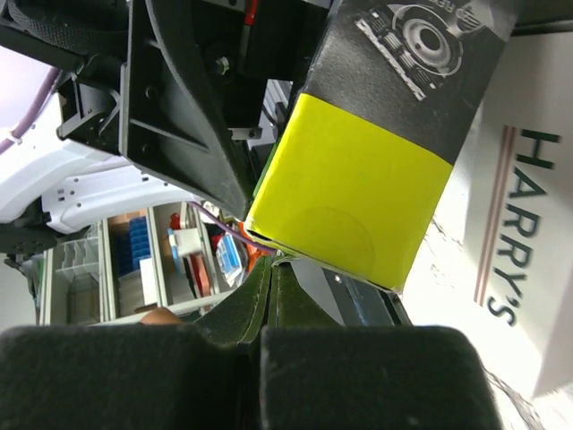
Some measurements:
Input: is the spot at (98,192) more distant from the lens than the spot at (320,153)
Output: Yes
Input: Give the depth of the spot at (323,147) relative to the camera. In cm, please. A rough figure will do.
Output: The spot at (323,147) appears at a camera distance of 12 cm.
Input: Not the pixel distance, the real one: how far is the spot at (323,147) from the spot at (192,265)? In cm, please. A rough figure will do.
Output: The real-world distance between the spot at (323,147) and the spot at (192,265) is approximately 218 cm.
